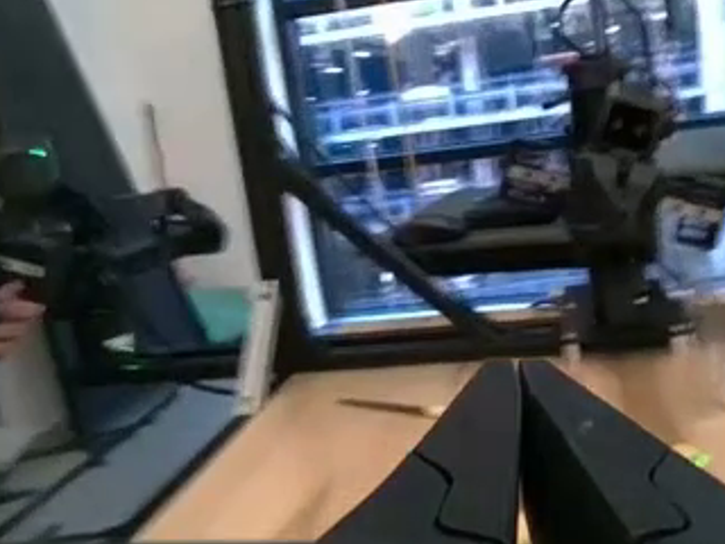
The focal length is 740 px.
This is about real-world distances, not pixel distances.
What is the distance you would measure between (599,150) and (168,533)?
436 millimetres

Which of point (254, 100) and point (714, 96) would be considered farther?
point (714, 96)

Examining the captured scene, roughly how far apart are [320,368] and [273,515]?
0.307 m

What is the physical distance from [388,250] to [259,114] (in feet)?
0.641

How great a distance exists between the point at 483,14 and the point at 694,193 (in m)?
3.069

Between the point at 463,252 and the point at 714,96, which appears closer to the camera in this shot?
the point at 463,252

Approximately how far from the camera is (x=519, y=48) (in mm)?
3372

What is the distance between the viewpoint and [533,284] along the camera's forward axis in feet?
3.670

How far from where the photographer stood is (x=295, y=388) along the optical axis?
0.790 meters

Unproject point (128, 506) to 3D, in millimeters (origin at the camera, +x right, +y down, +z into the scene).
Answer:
(-177, 180, 592)

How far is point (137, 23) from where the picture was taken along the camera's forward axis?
3.084m

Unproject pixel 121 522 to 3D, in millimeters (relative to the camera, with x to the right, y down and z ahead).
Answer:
(-175, 185, 568)

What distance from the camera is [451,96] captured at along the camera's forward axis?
353.9 centimetres

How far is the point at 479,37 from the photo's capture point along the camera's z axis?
3.424m

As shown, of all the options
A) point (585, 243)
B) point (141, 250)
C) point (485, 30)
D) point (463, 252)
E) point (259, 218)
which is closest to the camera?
point (585, 243)

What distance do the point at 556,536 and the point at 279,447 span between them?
59.4 centimetres

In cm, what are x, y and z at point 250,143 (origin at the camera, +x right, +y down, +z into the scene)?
(-11.4, -13.5, 79.2)

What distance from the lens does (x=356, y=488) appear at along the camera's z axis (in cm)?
55.5

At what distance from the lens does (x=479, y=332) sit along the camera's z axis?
2.563ft

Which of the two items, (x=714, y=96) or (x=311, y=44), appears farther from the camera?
(x=311, y=44)

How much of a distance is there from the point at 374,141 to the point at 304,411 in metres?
3.117

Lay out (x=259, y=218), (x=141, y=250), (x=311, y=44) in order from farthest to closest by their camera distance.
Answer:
(x=311, y=44) → (x=141, y=250) → (x=259, y=218)

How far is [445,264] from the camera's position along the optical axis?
1.142 metres
